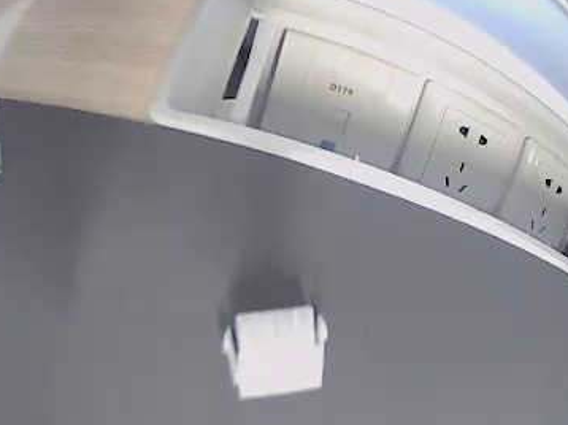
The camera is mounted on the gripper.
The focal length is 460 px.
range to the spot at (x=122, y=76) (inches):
5.7
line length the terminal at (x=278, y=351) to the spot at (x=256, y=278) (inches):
0.9
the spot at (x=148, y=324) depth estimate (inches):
5.1
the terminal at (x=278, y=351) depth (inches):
5.1
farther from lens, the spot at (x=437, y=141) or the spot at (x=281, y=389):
spot at (x=437, y=141)
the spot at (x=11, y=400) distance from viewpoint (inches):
4.6
